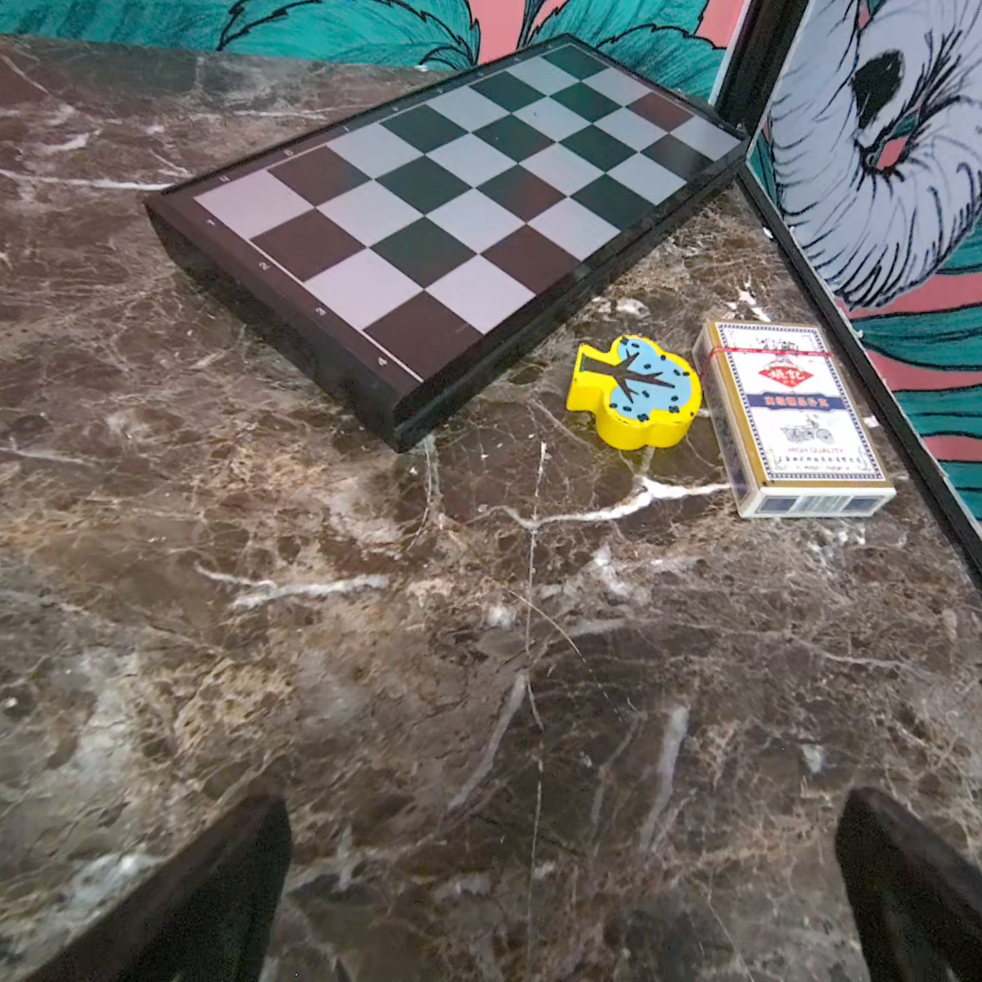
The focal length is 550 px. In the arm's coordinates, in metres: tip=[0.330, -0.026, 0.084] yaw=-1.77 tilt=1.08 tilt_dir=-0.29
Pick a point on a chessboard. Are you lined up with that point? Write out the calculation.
Chessboard: at (417, 233)
Going straight down, the gripper lands at: (514, 856)
Offset right in the picture: about -0.055 m
Offset up in the picture: about 0.209 m
Picture right, in the arm's axes = (cos(yaw), sin(yaw)) = (cos(-1.77), sin(-1.77)) = (-0.198, -0.980)
Picture up, in the arm's axes = (-sin(yaw), cos(yaw)) = (0.980, -0.198)
Move = offset right * picture right + offset up * picture up = -0.055 * (-0.198, -0.980) + 0.209 * (0.980, -0.198) = (0.216, 0.013) m
Goal = tip + move = (0.330, -0.026) + (0.216, 0.013) = (0.546, -0.013) m
Distance to move = sqrt(0.216^2 + 0.013^2) = 0.216 m
Lined up (within 0.02 m)? 0.216 >= 0.02, so no
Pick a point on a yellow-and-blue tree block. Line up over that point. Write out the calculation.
Yellow-and-blue tree block: at (641, 394)
Going straight down, the gripper lands at: (514, 856)
Offset right in the picture: about 0.043 m
Offset up in the picture: about 0.155 m
Picture right, in the arm's axes = (cos(yaw), sin(yaw)) = (cos(-1.77), sin(-1.77)) = (-0.198, -0.980)
Picture up, in the arm's axes = (-sin(yaw), cos(yaw)) = (0.980, -0.198)
Move = offset right * picture right + offset up * picture up = 0.043 * (-0.198, -0.980) + 0.155 * (0.980, -0.198) = (0.143, -0.073) m
Goal = tip + move = (0.330, -0.026) + (0.143, -0.073) = (0.473, -0.099) m
Distance to move = sqrt(0.143^2 + (-0.073)^2) = 0.161 m
Lined up to begin with (within 0.02 m)? 0.161 >= 0.02, so no
